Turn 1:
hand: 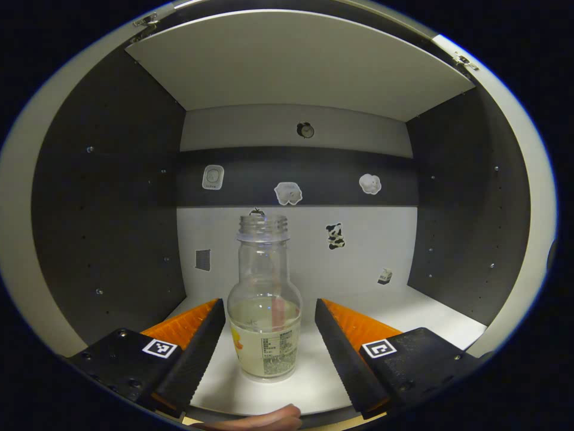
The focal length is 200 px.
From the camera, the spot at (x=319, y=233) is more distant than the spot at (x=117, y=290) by 19.7 centimetres.
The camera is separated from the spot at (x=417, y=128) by 30.1 centimetres.
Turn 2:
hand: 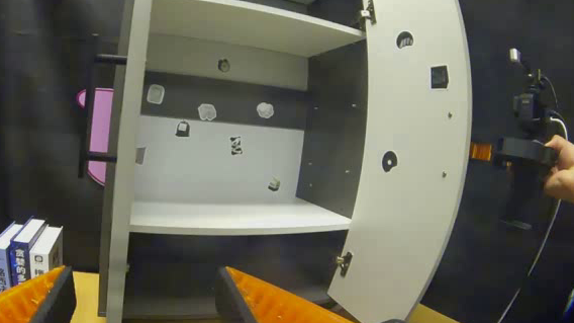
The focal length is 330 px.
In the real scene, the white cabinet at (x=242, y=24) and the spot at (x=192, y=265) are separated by 65.3 centimetres, point to point.
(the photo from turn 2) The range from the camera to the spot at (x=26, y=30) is 53.4 centimetres.
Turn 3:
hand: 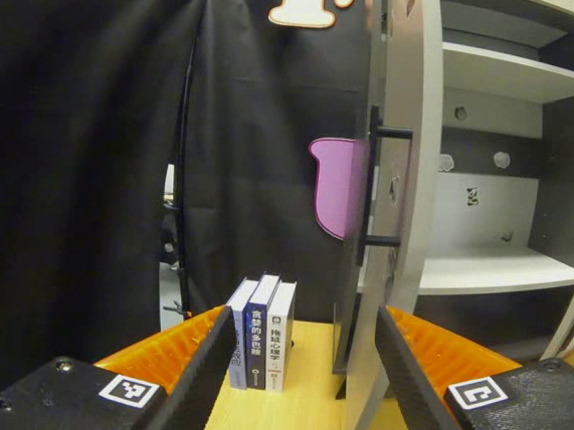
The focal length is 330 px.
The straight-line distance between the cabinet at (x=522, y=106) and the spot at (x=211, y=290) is 98.5 centimetres.
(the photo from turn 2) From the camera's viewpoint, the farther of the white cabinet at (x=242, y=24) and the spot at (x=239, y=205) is the spot at (x=239, y=205).
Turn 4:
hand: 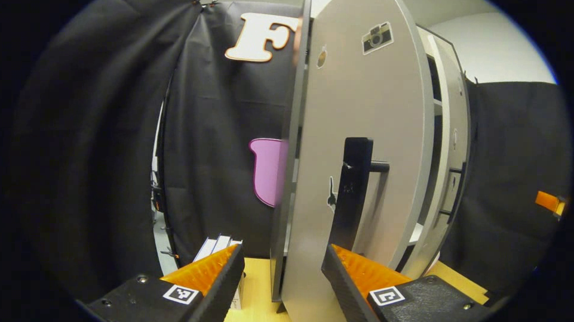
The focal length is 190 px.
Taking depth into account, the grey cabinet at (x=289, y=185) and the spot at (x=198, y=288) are 27.3 centimetres apart.
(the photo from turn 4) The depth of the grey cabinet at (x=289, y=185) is 33.9 centimetres.
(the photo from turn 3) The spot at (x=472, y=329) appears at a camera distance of 61.6 centimetres.
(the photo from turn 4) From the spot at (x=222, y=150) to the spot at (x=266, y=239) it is 44.7 centimetres.
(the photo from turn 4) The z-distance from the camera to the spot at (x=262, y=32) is 57.9 centimetres.
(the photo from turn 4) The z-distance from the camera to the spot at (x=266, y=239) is 73.9 centimetres.
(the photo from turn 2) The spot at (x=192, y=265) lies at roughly 76.1 centimetres from the camera.
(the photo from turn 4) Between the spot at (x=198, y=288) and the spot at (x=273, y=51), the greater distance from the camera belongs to the spot at (x=273, y=51).
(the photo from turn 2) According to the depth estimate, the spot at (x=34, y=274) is 40.9 centimetres from the camera.
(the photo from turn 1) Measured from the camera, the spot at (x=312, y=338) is 21.9 centimetres away.
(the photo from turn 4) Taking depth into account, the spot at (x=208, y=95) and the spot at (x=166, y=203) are 47.1 centimetres apart.
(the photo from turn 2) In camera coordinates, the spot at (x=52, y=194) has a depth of 66.2 centimetres.
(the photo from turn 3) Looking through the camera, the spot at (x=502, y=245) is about 69.3 centimetres away.
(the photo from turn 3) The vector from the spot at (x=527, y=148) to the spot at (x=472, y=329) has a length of 52.6 centimetres.
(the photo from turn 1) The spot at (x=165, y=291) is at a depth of 23.9 centimetres.
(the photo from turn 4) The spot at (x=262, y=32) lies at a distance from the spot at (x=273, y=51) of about 11.6 centimetres.
